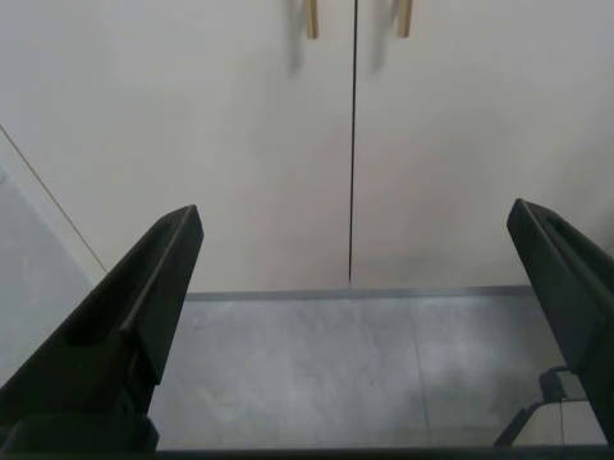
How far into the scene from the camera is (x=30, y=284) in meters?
0.56

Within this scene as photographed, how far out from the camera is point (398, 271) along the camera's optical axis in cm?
62.3

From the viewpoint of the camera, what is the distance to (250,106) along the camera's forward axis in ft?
1.38

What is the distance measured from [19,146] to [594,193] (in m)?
0.67

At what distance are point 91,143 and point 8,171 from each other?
0.14 meters

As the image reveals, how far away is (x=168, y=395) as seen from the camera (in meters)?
0.69

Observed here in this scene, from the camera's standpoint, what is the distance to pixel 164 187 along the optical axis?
0.50 meters

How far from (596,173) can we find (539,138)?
0.10 meters

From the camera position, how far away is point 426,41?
14.36 inches

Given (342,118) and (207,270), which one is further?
(207,270)

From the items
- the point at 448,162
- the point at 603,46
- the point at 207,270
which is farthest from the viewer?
the point at 207,270

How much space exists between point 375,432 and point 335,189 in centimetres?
38.1

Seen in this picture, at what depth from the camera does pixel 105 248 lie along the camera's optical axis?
0.60 m

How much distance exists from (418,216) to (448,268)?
13.4cm

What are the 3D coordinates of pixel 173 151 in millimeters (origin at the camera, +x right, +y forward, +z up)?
(-145, 465, 86)

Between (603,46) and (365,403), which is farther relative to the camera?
(365,403)

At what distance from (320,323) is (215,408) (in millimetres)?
217

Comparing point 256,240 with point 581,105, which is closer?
point 581,105

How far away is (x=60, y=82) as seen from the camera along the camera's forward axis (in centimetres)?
40.9

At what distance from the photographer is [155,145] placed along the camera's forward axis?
0.46 m

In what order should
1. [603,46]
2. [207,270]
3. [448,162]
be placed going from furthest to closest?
[207,270] → [448,162] → [603,46]

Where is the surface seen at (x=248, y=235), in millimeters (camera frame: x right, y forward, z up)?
(-77, 567, -7)

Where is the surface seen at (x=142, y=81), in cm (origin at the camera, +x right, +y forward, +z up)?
(-15.5, 40.3, 14.1)
